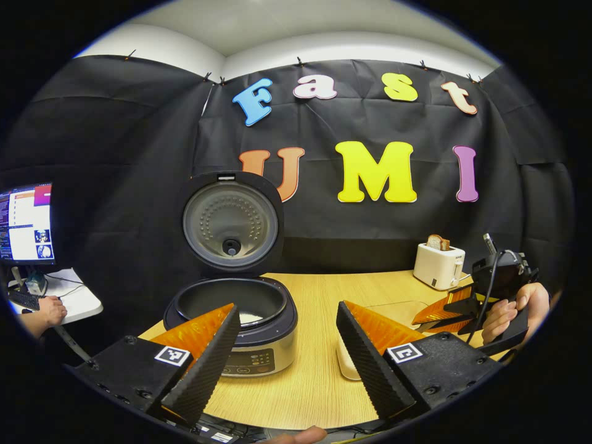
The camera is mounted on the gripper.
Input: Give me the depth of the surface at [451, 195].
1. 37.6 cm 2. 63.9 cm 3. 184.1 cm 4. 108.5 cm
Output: 2
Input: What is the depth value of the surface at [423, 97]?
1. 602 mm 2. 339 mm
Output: 1
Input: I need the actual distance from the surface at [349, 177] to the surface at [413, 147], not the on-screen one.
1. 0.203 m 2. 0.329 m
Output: 2
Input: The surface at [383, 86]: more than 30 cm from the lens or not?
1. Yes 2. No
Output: 1
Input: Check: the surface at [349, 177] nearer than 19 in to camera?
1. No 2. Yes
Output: 1
